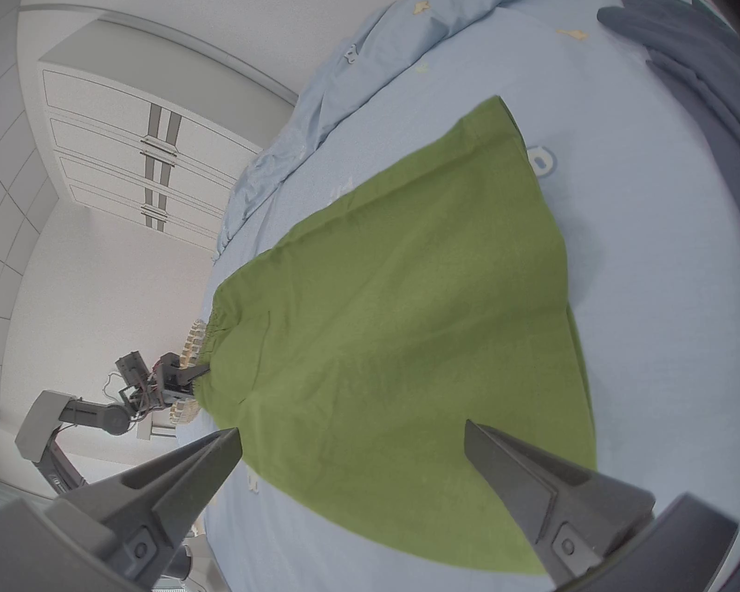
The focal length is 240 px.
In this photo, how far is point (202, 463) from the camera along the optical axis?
0.054 meters

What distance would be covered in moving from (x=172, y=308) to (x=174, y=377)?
105.75 inches

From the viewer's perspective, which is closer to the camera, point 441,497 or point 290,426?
point 441,497

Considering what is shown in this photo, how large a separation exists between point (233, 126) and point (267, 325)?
1.266 m

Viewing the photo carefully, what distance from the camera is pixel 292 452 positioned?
0.158 metres

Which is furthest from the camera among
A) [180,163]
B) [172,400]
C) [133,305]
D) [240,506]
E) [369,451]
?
[133,305]

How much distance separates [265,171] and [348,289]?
617 mm

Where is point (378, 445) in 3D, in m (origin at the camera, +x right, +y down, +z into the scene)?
(0.006, 0.088, 0.128)

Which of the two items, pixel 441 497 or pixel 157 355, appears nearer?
pixel 441 497

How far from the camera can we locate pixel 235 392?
0.266 meters

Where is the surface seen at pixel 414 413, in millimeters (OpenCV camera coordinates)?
(26, 63, 123)

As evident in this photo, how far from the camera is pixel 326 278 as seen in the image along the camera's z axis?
223mm

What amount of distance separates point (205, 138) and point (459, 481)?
61.32 inches

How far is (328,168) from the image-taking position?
37.9cm

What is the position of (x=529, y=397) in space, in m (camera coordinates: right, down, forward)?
(0.074, 0.045, 0.095)

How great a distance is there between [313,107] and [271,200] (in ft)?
0.870

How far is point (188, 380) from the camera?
1.096ft

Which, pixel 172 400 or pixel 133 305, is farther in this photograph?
pixel 133 305

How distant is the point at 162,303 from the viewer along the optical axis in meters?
2.133

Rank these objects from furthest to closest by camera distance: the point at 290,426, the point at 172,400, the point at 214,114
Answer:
the point at 214,114 → the point at 172,400 → the point at 290,426

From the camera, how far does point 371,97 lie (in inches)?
14.75

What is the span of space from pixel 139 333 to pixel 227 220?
2478 millimetres

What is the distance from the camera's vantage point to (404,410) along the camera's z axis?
12.6 centimetres
